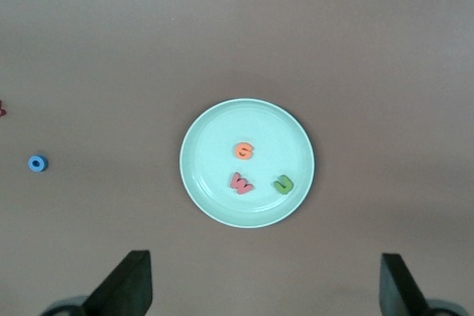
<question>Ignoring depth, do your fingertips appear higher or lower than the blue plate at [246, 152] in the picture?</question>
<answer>lower</answer>
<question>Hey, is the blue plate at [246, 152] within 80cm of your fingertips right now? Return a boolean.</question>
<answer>true</answer>
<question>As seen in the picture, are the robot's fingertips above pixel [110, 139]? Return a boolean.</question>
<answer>false</answer>
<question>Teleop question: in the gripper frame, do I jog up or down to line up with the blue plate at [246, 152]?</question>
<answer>down</answer>
